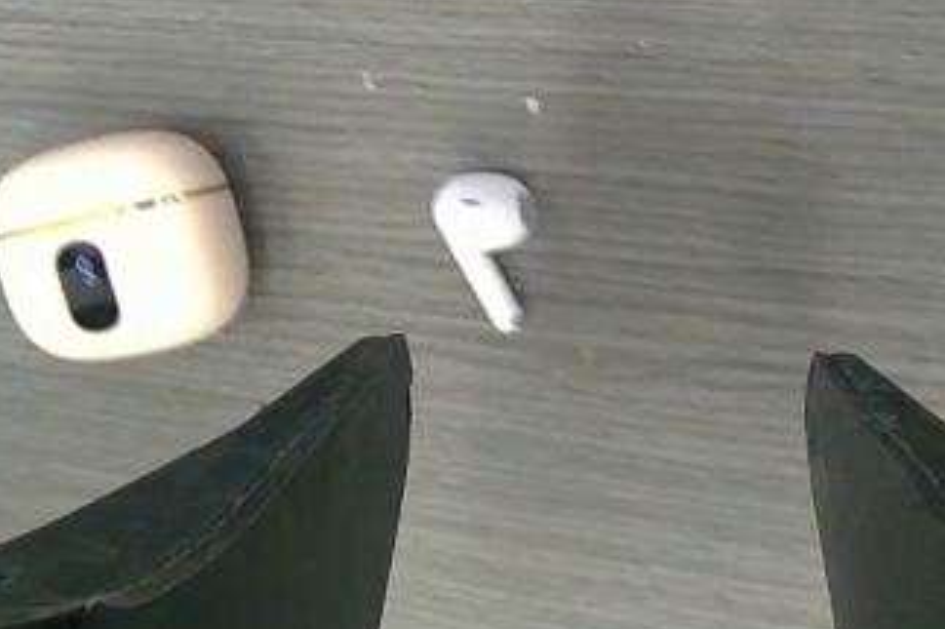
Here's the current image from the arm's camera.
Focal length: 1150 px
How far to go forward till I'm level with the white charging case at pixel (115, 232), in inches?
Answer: Roughly 2.4 inches
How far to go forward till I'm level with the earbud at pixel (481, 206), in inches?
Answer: Roughly 2.3 inches
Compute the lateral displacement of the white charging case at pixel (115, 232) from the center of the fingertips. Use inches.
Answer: Left by 3.7 inches
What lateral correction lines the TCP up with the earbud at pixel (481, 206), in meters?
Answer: Left by 0.024 meters
